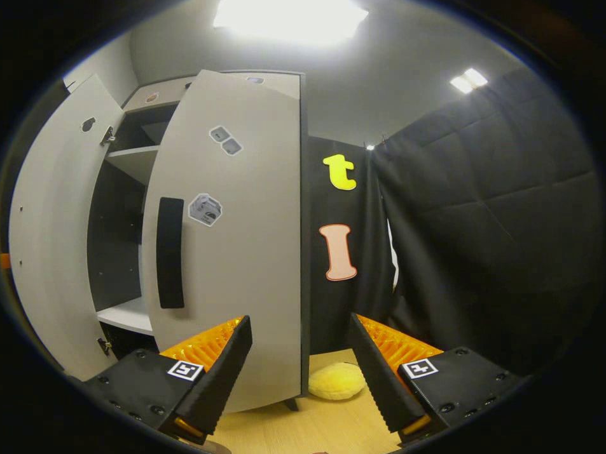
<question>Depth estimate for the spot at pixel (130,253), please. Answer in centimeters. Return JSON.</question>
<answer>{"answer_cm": 43.3}</answer>
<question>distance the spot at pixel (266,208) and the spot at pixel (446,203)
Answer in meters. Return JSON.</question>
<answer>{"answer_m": 0.758}</answer>
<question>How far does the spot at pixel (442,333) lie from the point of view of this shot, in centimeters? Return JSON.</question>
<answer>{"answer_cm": 60.6}</answer>
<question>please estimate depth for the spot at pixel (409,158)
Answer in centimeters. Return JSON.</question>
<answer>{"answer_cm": 88.1}</answer>
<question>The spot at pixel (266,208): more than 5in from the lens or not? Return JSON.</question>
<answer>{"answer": true}</answer>
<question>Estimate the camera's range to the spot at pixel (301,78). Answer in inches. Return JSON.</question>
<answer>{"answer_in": 16.0}</answer>
